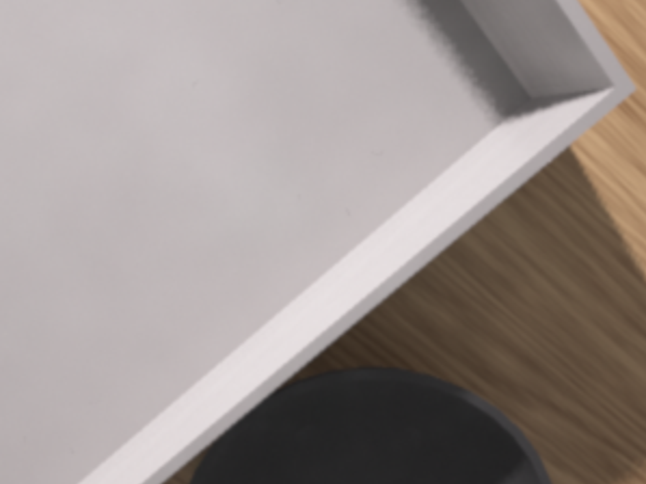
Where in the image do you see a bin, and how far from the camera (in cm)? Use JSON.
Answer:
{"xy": [113, 204], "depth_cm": 22.2}

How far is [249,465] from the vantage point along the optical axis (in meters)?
0.23

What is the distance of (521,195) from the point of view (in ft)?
0.76

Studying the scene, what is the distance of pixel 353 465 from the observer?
0.24 meters

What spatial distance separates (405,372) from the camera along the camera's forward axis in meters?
0.20

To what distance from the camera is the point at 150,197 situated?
0.730 ft

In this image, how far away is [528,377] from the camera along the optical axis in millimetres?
243
